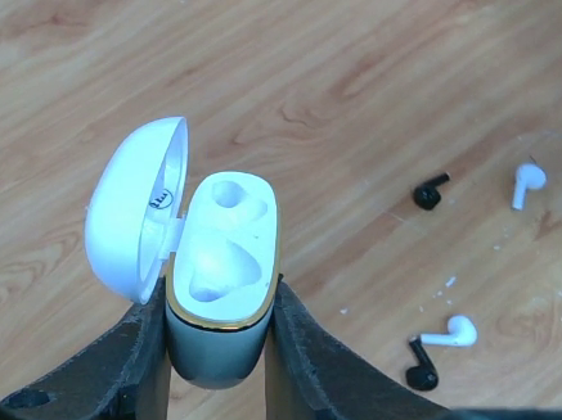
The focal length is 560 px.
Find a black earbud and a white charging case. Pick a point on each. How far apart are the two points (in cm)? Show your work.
Black earbud: at (422, 378), depth ~ 32.4 cm
White charging case: at (217, 243), depth ~ 11.9 cm
Offset in the image plane ~ 14.4 cm
Depth offset = 32.4 - 11.9 = 20.5 cm
Straight-line distance = sqrt(offset in the image plane**2 + depth offset**2) = sqrt(14.4**2 + 20.5**2) = 25.1 cm
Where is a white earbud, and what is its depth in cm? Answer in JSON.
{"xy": [459, 337], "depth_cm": 33.6}
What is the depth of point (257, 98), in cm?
40.4
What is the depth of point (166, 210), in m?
0.120
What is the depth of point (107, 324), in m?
0.356
